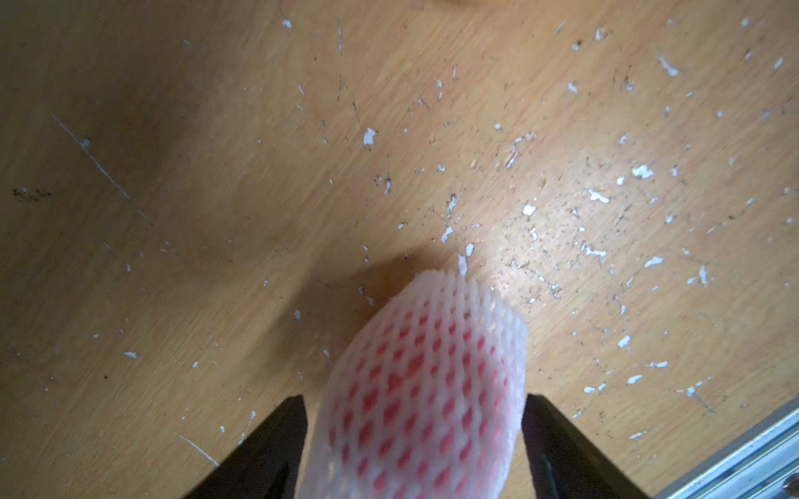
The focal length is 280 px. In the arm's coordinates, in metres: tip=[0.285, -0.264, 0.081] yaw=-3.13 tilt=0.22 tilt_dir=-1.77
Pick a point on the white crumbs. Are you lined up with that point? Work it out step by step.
White crumbs: pixel (642, 171)
Spot straight below the gripper: (409, 403)
Error right in the image ≈ 0.127 m
Error up in the image ≈ 0.074 m
Image right, in the arm's axes = (cos(yaw), sin(yaw)) = (cos(-3.13), sin(-3.13)) = (-1.000, -0.012)
Image up, in the arm's axes = (-sin(yaw), cos(yaw)) = (0.012, -1.000)
Move = error right · image right + error up · image up = 0.127 · (-1.000, -0.012) + 0.074 · (0.012, -1.000) = (-0.126, -0.076) m
Target = tip + move = (0.285, -0.264) + (-0.126, -0.076) = (0.159, -0.340) m
Length of the move = √((-0.126)² + (-0.076)²) = 0.147 m
Lined up (within 0.02 m)? 0.147 ≥ 0.02, so no
